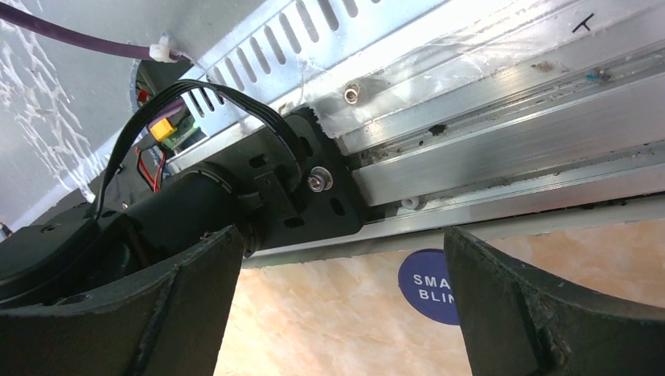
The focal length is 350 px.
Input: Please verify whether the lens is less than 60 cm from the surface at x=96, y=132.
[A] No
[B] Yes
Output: [B]
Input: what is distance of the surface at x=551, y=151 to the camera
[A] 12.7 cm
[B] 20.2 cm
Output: [A]
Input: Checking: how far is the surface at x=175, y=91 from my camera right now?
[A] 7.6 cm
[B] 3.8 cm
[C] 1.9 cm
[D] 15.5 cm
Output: [D]
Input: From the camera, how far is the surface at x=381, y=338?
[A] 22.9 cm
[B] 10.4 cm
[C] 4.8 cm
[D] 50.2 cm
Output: [A]
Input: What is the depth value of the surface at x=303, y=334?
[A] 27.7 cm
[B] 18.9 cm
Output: [A]
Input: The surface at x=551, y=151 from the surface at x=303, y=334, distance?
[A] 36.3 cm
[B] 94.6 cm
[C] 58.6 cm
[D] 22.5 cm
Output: [D]
